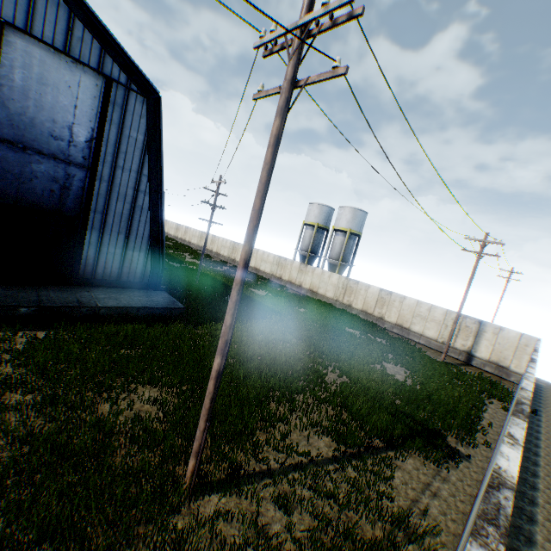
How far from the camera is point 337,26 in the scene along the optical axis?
4492mm

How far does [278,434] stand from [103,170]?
49.1ft

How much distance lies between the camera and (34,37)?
11.5 metres

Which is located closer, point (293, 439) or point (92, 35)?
point (293, 439)

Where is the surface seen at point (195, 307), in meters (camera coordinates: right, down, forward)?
(-5.06, 2.05, 17.52)

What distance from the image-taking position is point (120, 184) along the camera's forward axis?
15.0m

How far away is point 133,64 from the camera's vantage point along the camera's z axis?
13773mm

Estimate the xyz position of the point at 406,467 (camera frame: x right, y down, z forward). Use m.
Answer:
(4.07, 5.94, 8.54)

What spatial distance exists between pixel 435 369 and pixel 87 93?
25138 mm

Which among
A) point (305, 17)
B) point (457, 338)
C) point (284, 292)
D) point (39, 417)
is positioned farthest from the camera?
point (284, 292)

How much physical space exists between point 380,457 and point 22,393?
10.2 metres

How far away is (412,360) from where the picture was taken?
18828mm

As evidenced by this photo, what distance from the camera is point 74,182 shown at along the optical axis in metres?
13.7

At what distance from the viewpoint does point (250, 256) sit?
17.3ft

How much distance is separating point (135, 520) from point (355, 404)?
8.39 metres

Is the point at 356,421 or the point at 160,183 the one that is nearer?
the point at 356,421

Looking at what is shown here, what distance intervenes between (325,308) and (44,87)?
24595 millimetres

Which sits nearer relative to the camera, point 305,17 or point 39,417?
point 305,17

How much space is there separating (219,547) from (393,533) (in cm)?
355

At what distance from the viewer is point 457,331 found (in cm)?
2286

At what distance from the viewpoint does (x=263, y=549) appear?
524 centimetres

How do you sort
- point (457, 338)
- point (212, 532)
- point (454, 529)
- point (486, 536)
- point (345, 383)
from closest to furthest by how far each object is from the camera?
1. point (486, 536)
2. point (212, 532)
3. point (454, 529)
4. point (345, 383)
5. point (457, 338)

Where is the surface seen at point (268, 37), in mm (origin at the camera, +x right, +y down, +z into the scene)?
(-140, -4557, 5273)
